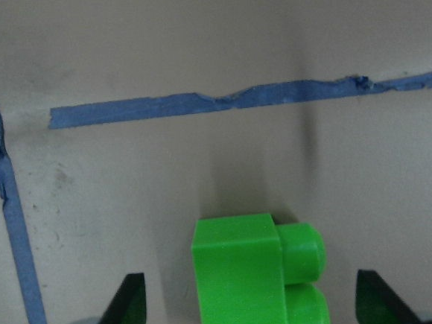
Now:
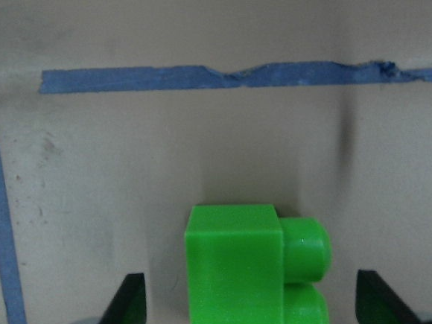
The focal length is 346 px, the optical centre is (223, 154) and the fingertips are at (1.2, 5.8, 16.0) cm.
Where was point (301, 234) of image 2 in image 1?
[296, 239]
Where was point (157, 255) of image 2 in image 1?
[167, 268]
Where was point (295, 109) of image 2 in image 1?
[282, 125]
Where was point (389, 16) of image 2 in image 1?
[359, 35]
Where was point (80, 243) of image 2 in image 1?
[96, 263]
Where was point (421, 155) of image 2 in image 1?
[401, 157]
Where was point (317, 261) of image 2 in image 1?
[313, 262]
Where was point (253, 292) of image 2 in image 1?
[257, 295]
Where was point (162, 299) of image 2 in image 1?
[175, 308]
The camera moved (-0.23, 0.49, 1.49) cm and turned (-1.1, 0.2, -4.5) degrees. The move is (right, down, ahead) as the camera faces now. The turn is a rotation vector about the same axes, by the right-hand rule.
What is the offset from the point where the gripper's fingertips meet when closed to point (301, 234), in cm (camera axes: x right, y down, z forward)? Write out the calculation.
In image 1: (296, 239)
Lens distortion: small
Without the rotation = (296, 239) rotated by (1.1, -0.2, 4.5) degrees = (288, 237)
Shift in x = 288 - 301 = -13 px
Pixels from centre = 288 - 223 = 65 px
Depth = (focal length × move right - pixels from centre × move ahead) / shift = (346 × (-0.23) - 65 × 1.49) / (-13) = (-79.58 - 96.85) / (-13) = -176.43 / (-13) = 13.6 cm
Right of the camera = (x - centre x) × depth / focal length = (301 - 223) × 13.6 / 346 = 3.1 cm
Down from the camera = (y - centre y) × depth / focal length = (234 - 154) × 13.6 / 346 = 3.1 cm
Offset = (right, down, depth) - fingertips = (3.1, 3.1, 13.6) - (1.2, 5.8, 16.0) = (1.9, -2.7, -2.4) cm
Between the fingers? no
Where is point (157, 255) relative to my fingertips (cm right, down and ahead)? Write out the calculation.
In image 1: (167, 268)
Lens distortion: small
Without the rotation = (167, 268) rotated by (1.1, -0.2, 4.5) degrees = (158, 256)
Shift in x = 158 - 157 = 1 px, too small to triangulate
Estimated depth ≈ 16.9 cm
Right of the camera = (x - centre x) × depth / focal length = (157 - 223) × 16.9 / 346 = -3.2 cm
Down from the camera = (y - centre y) × depth / focal length = (255 - 154) × 16.9 / 346 = 4.9 cm
Offset = (right, down, depth) - fingertips = (-3.2, 4.9, 16.9) - (1.2, 5.8, 16.0) = (-4.4, -0.9, 0.9) cm
Between the fingers? maybe
